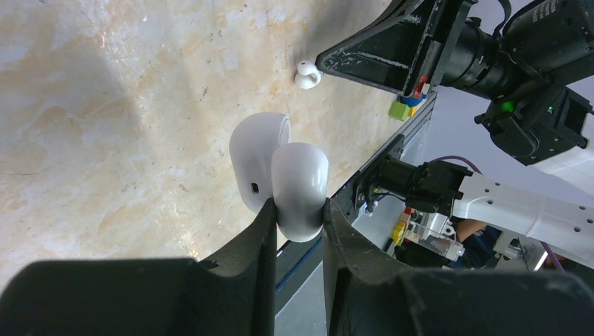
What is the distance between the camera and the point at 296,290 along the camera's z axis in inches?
18.51

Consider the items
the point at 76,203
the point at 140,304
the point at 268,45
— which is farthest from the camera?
the point at 268,45

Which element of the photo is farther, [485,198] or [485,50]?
[485,198]

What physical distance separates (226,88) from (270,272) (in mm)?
159

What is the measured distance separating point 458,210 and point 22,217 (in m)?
0.51

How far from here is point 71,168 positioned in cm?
15.6

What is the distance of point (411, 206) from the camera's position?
0.53 metres

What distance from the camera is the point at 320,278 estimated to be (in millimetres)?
541

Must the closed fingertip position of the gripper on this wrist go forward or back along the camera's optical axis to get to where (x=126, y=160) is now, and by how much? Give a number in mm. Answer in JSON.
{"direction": "forward", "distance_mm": 29}

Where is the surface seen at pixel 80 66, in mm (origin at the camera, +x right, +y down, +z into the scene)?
(-105, -48, 143)

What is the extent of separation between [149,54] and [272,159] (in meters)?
0.10

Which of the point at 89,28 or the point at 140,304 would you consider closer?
the point at 140,304

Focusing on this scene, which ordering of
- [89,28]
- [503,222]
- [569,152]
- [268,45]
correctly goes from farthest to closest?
[503,222] → [569,152] → [268,45] → [89,28]

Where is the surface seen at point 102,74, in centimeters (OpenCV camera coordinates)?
(-10.1, -4.7, 15.1)

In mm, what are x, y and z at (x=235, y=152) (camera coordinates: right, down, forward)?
(-29, -7, 131)

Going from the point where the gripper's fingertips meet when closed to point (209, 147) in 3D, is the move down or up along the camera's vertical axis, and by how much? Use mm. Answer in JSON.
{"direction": "up", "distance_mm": 35}

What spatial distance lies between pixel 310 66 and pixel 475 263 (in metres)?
1.48

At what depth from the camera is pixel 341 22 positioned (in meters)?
0.31

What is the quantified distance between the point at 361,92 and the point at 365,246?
0.34 metres

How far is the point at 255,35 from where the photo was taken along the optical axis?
0.726 ft

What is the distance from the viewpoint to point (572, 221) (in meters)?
0.40

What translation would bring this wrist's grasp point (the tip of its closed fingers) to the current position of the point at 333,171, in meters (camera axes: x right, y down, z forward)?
(0.044, -0.015, 0.278)

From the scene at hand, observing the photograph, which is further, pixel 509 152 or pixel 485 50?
pixel 509 152

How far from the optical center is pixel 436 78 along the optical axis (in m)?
0.26

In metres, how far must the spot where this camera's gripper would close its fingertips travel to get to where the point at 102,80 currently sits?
0.12

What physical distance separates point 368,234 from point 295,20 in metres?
0.57

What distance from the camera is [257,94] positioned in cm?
24.7
